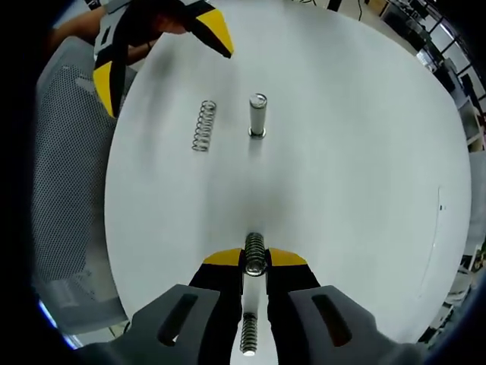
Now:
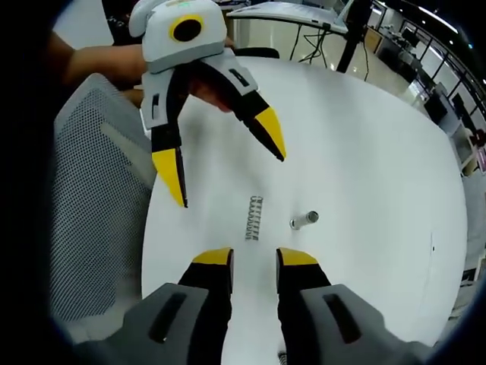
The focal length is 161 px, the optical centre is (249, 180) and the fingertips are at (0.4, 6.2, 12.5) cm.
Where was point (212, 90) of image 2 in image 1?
[170, 18]
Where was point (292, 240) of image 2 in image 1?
[251, 154]
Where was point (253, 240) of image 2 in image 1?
[202, 152]
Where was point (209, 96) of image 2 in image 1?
[169, 25]
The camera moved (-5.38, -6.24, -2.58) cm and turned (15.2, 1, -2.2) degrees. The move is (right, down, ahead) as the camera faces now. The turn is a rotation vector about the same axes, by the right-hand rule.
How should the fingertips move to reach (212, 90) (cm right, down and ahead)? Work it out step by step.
Match in image 1: (170, 18)
Lens distortion: too large to triangulate
Estimated depth ≈ 14.0 cm
Right of the camera ≈ -3.7 cm
Down from the camera ≈ -8.9 cm
Offset = (right, down, depth) - fingertips = (-3.7, -8.9, 14.0) - (0.4, 6.2, 12.5) = (-4.1, -15.1, 1.5) cm
Between the fingers? no
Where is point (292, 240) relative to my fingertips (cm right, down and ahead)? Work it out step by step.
Match in image 1: (251, 154)
Lens distortion: too large to triangulate
Estimated depth ≈ 18.3 cm
Right of the camera ≈ 5.3 cm
Down from the camera ≈ 7.4 cm
Offset = (right, down, depth) - fingertips = (5.3, 7.4, 18.3) - (0.4, 6.2, 12.5) = (4.9, 1.2, 5.8) cm
Between the fingers? no
